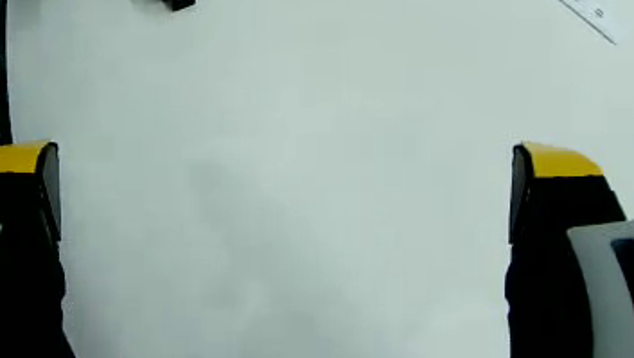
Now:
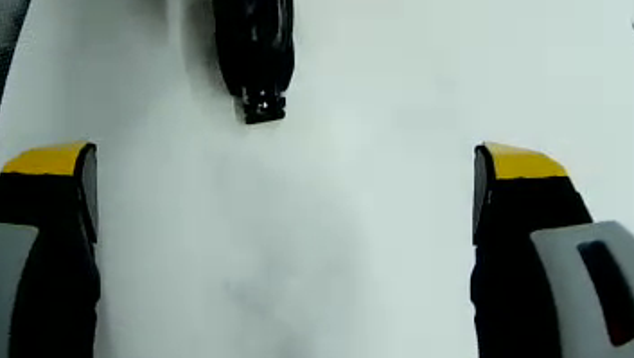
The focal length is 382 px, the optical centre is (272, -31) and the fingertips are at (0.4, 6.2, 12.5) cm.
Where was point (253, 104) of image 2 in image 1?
out of view
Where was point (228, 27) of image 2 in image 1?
out of view
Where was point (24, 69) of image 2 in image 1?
[17, 42]
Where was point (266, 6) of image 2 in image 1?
out of view
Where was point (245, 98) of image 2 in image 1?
out of view
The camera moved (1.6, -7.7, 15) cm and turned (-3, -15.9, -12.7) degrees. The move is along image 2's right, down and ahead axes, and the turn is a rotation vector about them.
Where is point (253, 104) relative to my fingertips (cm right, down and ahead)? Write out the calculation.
Match in image 1: out of view, so can't triangulate
Estimated depth ~ 20.6 cm
Right of the camera ~ -1.0 cm
Down from the camera ~ 7.6 cm
From the fingertips = (right, down, depth) - fingertips = (-1.0, 7.6, 20.6) - (0.4, 6.2, 12.5) = (-1.4, 1.4, 8.1) cm
Would closing now pinch that exact spot? no
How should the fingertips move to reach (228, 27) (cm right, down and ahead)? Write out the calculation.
Match in image 1: out of view, so can't triangulate
Estimated depth ~ 19.5 cm
Right of the camera = (x - centre x) * depth / focal length = (228 - 272) * 19.5 / 382 = -2.2 cm
Down from the camera = (y - centre y) * depth / focal length = (27 - (-31)) * 19.5 / 382 = 3.0 cm
From the fingertips = (right, down, depth) - fingertips = (-2.2, 3.0, 19.5) - (0.4, 6.2, 12.5) = (-2.6, -3.2, 7.0) cm
Would closing now pinch that exact spot? no
